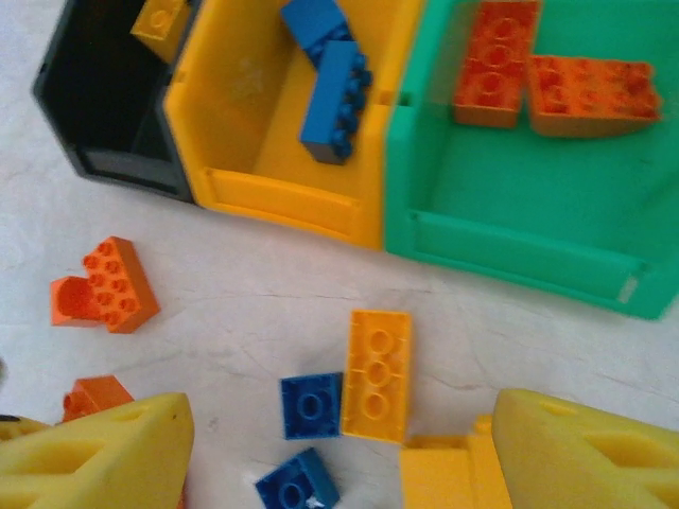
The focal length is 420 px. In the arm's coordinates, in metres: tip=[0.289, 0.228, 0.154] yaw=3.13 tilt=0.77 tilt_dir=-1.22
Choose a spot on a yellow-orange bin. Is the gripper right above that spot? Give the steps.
Yellow-orange bin: at (281, 195)
Where the gripper would land: (426, 383)
Gap right in the image ≈ -0.065 m
Gap up in the image ≈ 0.098 m
Image right, in the arm's axes = (cos(yaw), sin(yaw)) = (cos(3.13), sin(3.13)) = (-1.000, 0.012)
Image up, in the arm's axes = (-sin(yaw), cos(yaw)) = (-0.012, -1.000)
Move = gap right * image right + gap up * image up = -0.065 * (-1.000, 0.012) + 0.098 * (-0.012, -1.000) = (0.064, -0.099) m
Goal = tip + move = (0.289, 0.228) + (0.064, -0.099) = (0.353, 0.129) m
Distance to move = sqrt(0.064^2 + (-0.099)^2) = 0.118 m
Lined up (within 0.02 m)? 0.118 >= 0.02, so no
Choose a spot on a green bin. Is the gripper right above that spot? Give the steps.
Green bin: at (509, 249)
Where the gripper would land: (426, 383)
Gap right in the image ≈ 0.045 m
Gap up in the image ≈ 0.059 m
Image right, in the arm's axes = (cos(yaw), sin(yaw)) = (cos(3.13), sin(3.13)) = (-1.000, 0.012)
Image up, in the arm's axes = (-sin(yaw), cos(yaw)) = (-0.012, -1.000)
Move = gap right * image right + gap up * image up = 0.045 * (-1.000, 0.012) + 0.059 * (-0.012, -1.000) = (-0.046, -0.058) m
Goal = tip + move = (0.289, 0.228) + (-0.046, -0.058) = (0.243, 0.170) m
Distance to move = sqrt((-0.046)^2 + (-0.058)^2) = 0.074 m
Lined up (within 0.02 m)? 0.074 >= 0.02, so no
